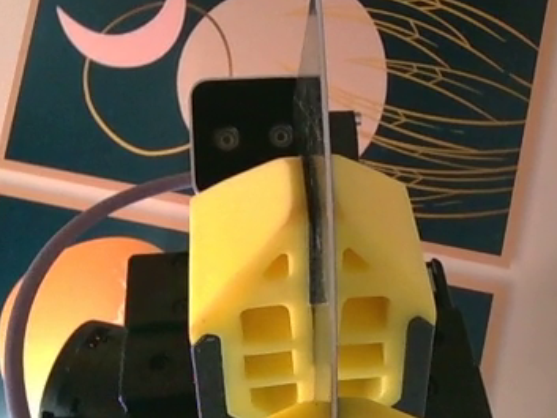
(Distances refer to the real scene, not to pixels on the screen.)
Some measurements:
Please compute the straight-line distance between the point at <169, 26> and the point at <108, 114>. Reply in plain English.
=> Somewhere around 13.0 cm.
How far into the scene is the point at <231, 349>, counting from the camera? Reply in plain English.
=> Roughly 12.5 cm.
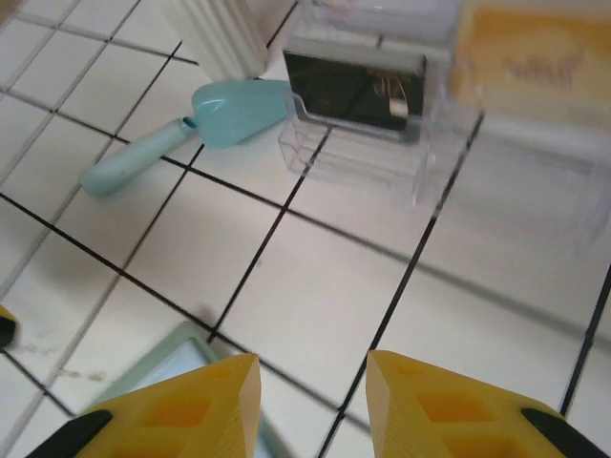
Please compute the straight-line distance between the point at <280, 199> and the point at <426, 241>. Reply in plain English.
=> Somewhere around 10.9 cm.
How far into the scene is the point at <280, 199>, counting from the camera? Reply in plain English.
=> Roughly 28.2 cm.
